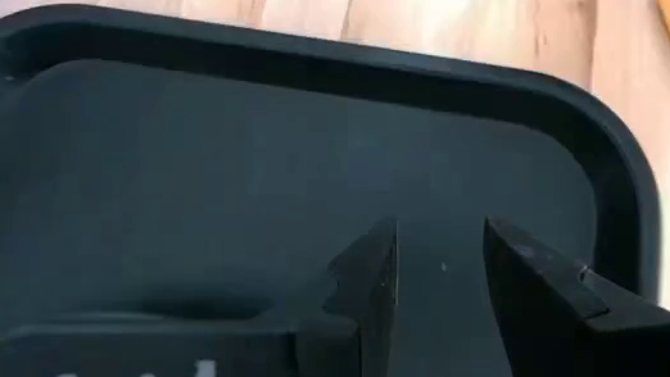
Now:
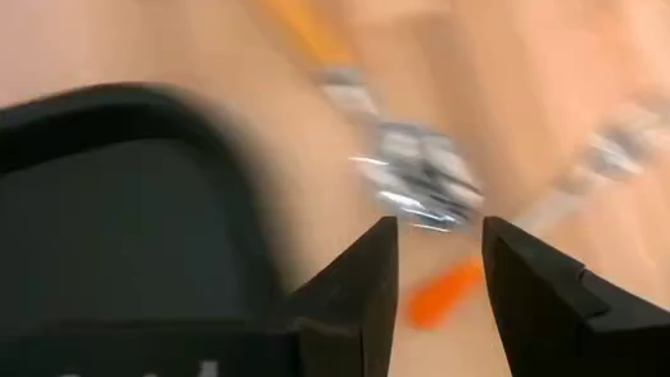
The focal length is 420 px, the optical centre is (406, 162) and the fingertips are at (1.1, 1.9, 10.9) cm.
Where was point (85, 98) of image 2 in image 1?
[515, 77]
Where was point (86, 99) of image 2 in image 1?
[516, 79]
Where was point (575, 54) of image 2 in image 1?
out of view
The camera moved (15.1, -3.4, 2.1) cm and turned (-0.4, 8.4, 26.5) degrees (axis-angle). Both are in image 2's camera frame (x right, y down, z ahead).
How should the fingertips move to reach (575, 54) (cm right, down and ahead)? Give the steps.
In image 1: out of view, so can't triangulate
Estimated depth: about 22.1 cm
Right of the camera: about 9.0 cm
Down from the camera: about -5.8 cm
From the fingertips = (right, down, depth) - fingertips = (9.0, -5.8, 22.1) - (1.1, 1.9, 10.9) = (7.9, -7.7, 11.2) cm
If I closed now, would that point be between the fingertips? no
